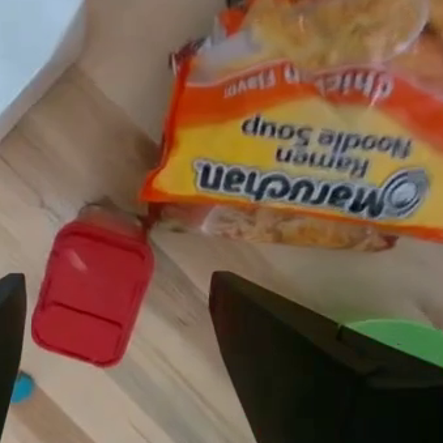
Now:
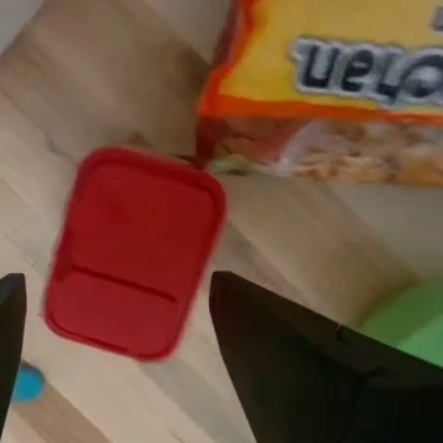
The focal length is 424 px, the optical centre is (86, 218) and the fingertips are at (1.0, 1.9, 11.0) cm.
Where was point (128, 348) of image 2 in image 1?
[90, 357]
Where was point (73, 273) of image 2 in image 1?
[52, 306]
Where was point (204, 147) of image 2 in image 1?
[153, 211]
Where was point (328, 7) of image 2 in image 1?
[215, 142]
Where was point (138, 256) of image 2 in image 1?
[96, 296]
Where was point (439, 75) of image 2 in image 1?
[283, 186]
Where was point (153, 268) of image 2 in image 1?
[106, 304]
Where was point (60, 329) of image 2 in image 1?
[44, 344]
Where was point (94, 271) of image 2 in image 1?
[67, 305]
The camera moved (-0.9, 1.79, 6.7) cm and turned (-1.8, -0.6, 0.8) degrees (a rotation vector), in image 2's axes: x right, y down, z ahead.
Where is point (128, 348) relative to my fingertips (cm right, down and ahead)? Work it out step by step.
Match in image 1: (90, 357)
Lens distortion: small
With the camera's turn undone = (90, 357) rotated by (1.8, 0.6, -0.8) degrees = (96, 342)
Disparity in x = 96 - 128 = -32 px
Pixels from centre = 96 - 86 = 10 px
Depth = (focal length × move right - pixels from centre × move ahead) / disparity = (424 × (-0.9) - 10 × 6.7) / (-32) = (-381.6 - 67) / (-32) = -448.6 / (-32) = 14.0 cm
Right of the camera = (x - centre x) × depth / focal length = (128 - 86) × 14.0 / 424 = 1.4 cm
Down from the camera = (y - centre y) × depth / focal length = (348 - 218) × 14.0 / 424 = 4.3 cm
From the fingertips = (right, down, depth) - fingertips = (1.4, 4.3, 14.0) - (1.0, 1.9, 11.0) = (0.4, 2.4, 3.0) cm
Between the fingers? no
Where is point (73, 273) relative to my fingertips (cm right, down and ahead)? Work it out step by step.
Match in image 1: (52, 306)
Lens distortion: small
With the camera's turn undone = (52, 306) rotated by (1.8, 0.6, -0.8) degrees = (58, 293)
Disparity in y = 293 - 273 = 20 px
Pixels from centre = 293 - 218 = 75 px
Depth = (focal length × move down - pixels from centre × move ahead) / disparity = (424 × 1.79 - 75 × 6.7) / 20 = (758.96 - 502.5) / 20 = 256.46 / 20 = 12.8 cm
Right of the camera = (x - centre x) × depth / focal length = (73 - 86) × 12.8 / 424 = -0.4 cm
Down from the camera = (y - centre y) × depth / focal length = (273 - 218) × 12.8 / 424 = 1.7 cm
From the fingertips = (right, down, depth) - fingertips = (-0.4, 1.7, 12.8) - (1.0, 1.9, 11.0) = (-1.4, -0.2, 1.8) cm
Between the fingers? no
